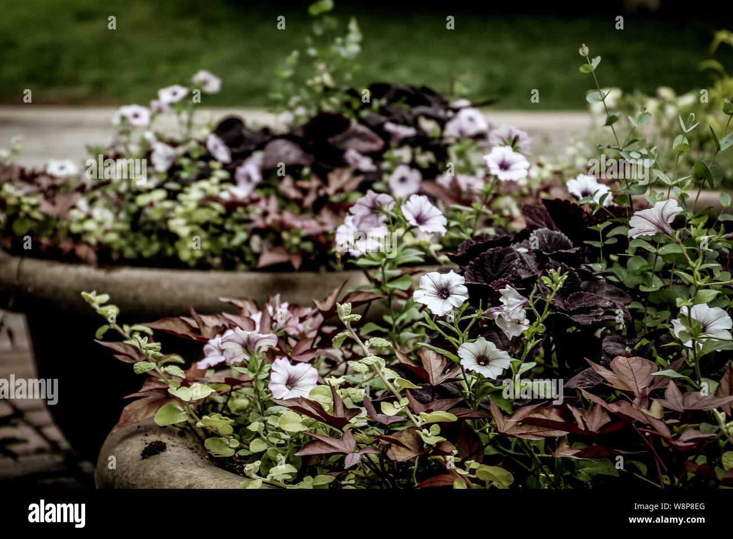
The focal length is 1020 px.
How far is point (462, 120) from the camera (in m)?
1.915
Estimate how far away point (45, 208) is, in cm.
184.4
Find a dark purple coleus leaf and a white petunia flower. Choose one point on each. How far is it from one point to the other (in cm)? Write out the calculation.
Dark purple coleus leaf: at (285, 155), depth ≈ 187.8 cm
White petunia flower: at (246, 344), depth ≈ 118.5 cm
Gap across the image ≈ 29.7 cm
Depth gap = 187.8 - 118.5 = 69.3 cm
Total distance = √(gap across the image² + depth gap²) = √(29.7² + 69.3²) = 75.4 cm
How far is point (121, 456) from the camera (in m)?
1.171
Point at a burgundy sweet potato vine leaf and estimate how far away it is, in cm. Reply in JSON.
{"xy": [336, 447], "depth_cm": 108.3}
